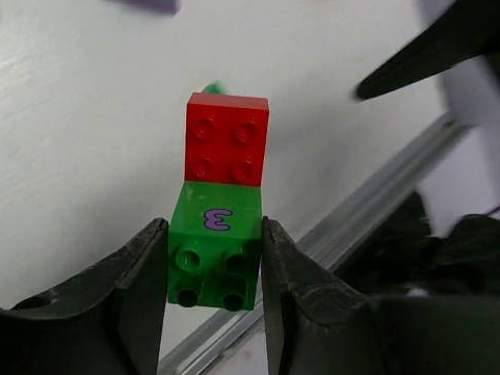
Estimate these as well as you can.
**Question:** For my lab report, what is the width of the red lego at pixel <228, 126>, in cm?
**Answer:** 3.1 cm

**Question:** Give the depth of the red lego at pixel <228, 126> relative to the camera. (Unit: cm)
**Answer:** 15.7 cm

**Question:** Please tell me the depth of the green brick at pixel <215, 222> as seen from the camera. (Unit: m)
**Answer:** 0.140 m

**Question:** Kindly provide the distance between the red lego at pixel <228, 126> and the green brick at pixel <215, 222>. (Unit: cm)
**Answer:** 4.0 cm

